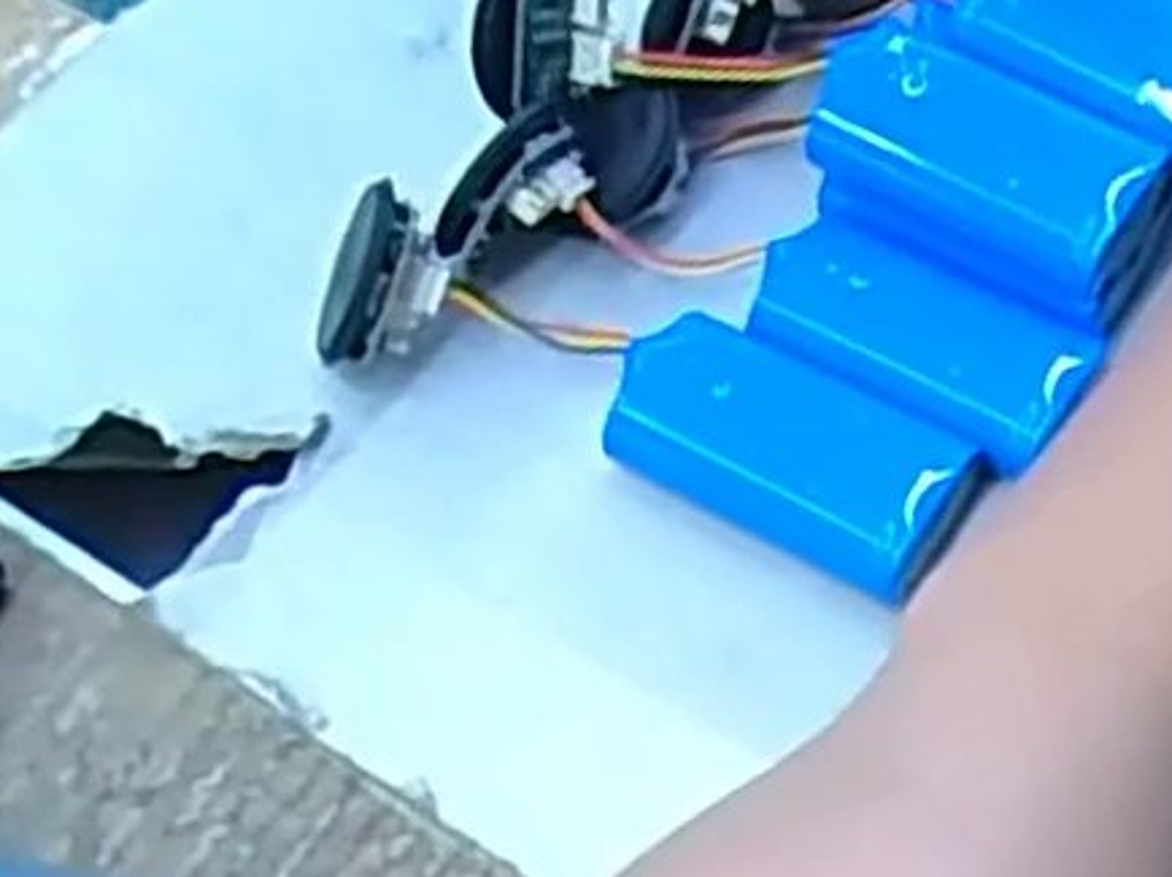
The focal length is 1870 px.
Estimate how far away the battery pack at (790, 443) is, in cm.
36.2
